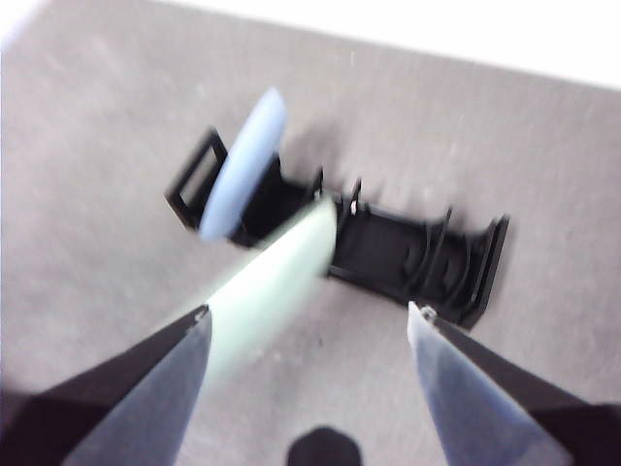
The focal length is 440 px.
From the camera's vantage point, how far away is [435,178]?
2.067 ft

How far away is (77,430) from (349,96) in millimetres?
702

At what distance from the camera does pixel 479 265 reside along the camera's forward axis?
1.601 ft

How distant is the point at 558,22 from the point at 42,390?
2.749 ft

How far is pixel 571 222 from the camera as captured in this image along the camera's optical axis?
579mm

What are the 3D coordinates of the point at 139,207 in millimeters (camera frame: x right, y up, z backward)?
(-262, 35, -641)

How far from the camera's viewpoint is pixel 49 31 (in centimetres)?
84.0

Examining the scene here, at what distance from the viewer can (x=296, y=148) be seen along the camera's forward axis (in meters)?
0.674

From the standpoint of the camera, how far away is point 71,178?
674 millimetres

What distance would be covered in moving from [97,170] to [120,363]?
0.671 meters

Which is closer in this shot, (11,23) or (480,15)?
(480,15)

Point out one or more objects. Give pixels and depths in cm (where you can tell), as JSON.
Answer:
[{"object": "green plate", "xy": [273, 282]}, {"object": "rack", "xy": [417, 256], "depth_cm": 55.4}, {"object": "blue plate", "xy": [244, 165], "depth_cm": 45.2}]

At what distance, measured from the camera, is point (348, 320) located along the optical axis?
53.9 centimetres

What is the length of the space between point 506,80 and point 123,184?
62.1cm

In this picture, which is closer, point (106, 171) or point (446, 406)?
point (446, 406)

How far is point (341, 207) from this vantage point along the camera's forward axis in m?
0.588

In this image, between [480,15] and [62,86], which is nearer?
[480,15]

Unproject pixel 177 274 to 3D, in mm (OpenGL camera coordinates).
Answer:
(-189, -57, -585)
